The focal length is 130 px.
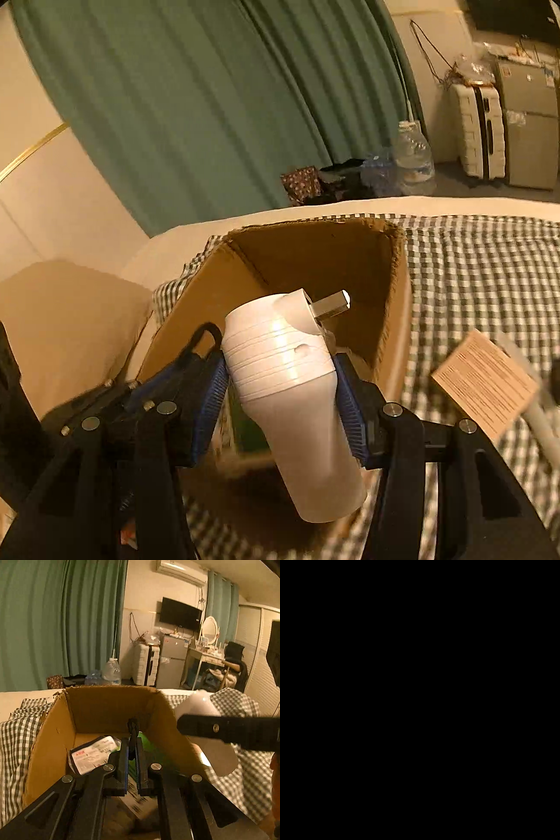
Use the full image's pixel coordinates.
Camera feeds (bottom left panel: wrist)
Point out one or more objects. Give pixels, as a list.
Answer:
- white-labelled packet (92,753)

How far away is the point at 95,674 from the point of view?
1.670 m

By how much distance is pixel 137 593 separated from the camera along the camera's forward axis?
1.387 metres

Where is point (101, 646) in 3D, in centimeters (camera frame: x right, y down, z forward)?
(-52.3, -74.8, 165.9)

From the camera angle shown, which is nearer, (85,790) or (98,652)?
(85,790)

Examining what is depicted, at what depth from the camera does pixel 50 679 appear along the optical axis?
1.219 metres

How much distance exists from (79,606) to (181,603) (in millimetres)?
1422

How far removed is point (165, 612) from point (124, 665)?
39.74 inches

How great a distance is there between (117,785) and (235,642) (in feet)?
9.015

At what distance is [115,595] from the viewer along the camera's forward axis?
1.330 m

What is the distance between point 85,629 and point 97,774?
186.3 cm

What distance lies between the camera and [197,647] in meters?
1.743

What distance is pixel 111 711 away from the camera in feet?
0.920

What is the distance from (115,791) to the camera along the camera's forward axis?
0.065 meters

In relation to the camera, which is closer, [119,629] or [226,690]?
[226,690]

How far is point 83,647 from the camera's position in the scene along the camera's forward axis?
1601mm

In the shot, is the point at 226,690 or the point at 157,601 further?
the point at 157,601

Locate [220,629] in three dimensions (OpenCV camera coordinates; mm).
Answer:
(1410, -1230, 1727)
